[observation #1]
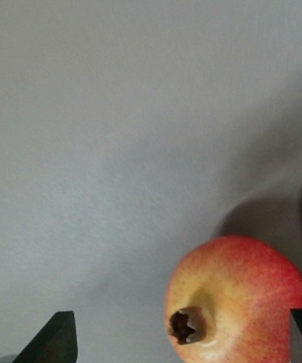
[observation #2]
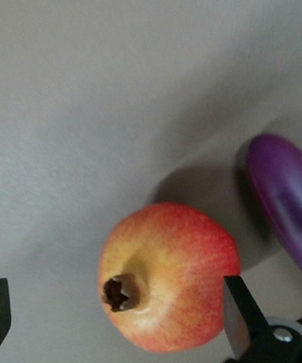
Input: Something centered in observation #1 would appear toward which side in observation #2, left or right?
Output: Left.
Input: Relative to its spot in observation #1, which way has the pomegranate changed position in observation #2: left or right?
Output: Left.
